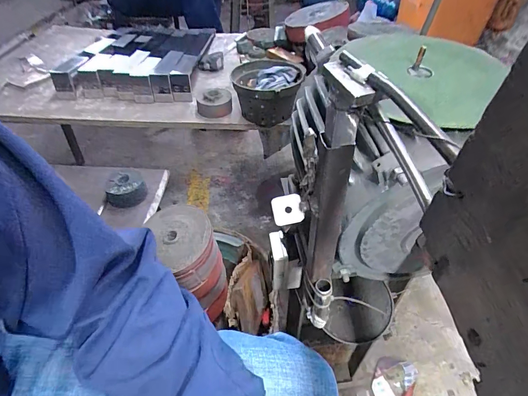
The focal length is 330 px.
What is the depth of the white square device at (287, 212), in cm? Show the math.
Opposite edges: (273, 220), (304, 212)
Real size ≈ 3.1 cm
Apparent size = √((304 − 273)² + (220 − 212)²) = 32 px
Depth = focal length × real size / apparent size = 330 × 3.1 / 32 = 32.0 cm
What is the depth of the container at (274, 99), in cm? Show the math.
Opposite edges: (230, 76), (305, 76)
Real size ≈ 19.5 cm
Apparent size = 305 − 230 = 75 px
Depth = focal length × real size / apparent size = 330 × 19.5 / 75 = 85.8 cm
